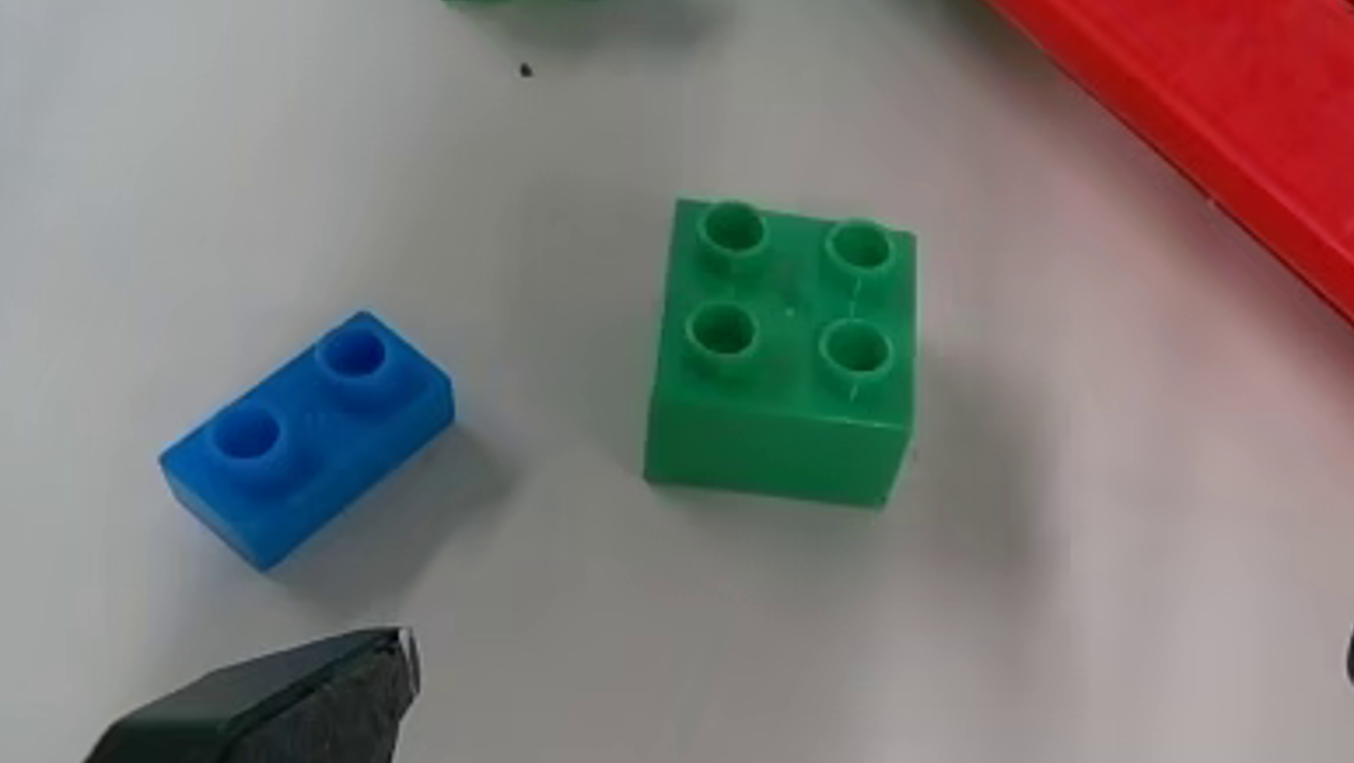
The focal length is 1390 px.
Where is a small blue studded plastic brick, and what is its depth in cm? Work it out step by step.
Position in the image: (337, 421)
Edges: (205, 520), (417, 354)
Size in pixels = sqrt((417 - 205)^2 + (520 - 354)^2) = 269 px
Actual size ≈ 3.3 cm
Depth = focal length * actual size / size in pixels = 1390 * 3.3 / 269 = 17.1 cm
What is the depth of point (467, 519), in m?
0.175
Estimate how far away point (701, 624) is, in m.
0.172
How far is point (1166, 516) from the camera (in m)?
0.189
